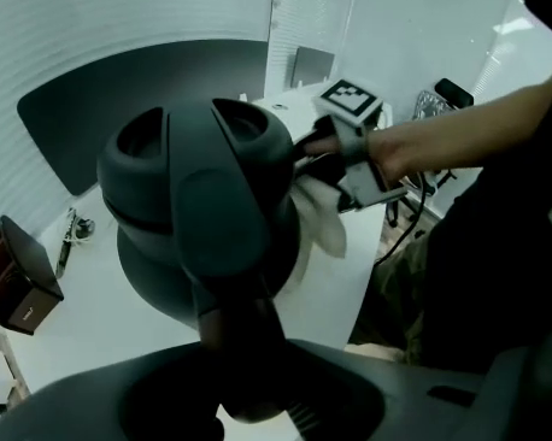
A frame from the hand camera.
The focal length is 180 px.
The distance from the camera to the spot at <89, 283> is 7.3 inches.
From where the picture was taken, the spot at <356, 301> is about 10.0 inches away.
The spot at <194, 87> sits 17.4 inches from the camera.
As the crow flies, the spot at <82, 219> to the spot at <366, 172> is 18.9 inches.
The range from the camera to the spot at <311, 318> is 8.9 inches.
From the viewpoint of this photo, the spot at <159, 104> is 14.7 inches away.
From the look of it, the spot at <82, 219> is 9.6 inches from the camera.
